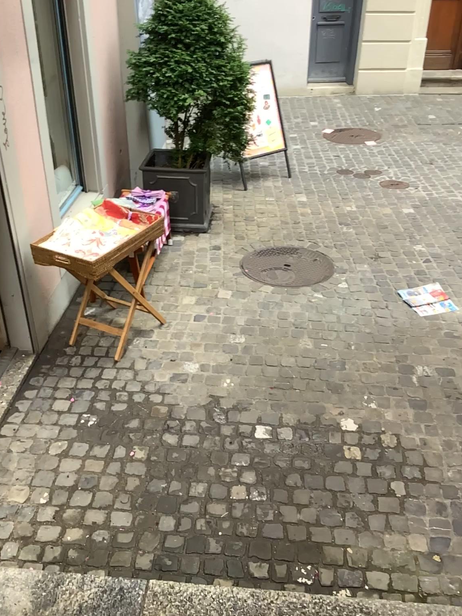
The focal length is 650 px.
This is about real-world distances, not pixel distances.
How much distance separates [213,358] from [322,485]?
1.14 metres

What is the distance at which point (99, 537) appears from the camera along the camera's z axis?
2.83m

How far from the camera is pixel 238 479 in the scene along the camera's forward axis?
10.3 feet

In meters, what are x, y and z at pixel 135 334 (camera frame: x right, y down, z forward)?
(-0.61, 0.17, 4.14)

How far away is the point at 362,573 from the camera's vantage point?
267 cm

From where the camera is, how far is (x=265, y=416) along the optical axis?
3.50m

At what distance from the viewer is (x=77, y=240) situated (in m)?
3.73

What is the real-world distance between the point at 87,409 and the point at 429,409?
1.87 m

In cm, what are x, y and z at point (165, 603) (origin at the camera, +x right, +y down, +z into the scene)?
(-25, 111, 244)

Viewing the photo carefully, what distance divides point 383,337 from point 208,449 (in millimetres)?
1474

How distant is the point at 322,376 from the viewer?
149 inches

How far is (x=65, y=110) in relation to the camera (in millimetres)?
4768

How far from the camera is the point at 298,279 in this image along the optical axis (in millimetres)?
4737

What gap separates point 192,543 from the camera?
2806mm

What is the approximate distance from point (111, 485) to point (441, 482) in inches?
62.1

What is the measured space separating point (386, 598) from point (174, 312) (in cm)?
234

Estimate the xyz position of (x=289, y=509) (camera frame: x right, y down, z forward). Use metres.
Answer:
(0.27, 0.92, 2.98)

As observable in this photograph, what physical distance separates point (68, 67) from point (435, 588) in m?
4.01
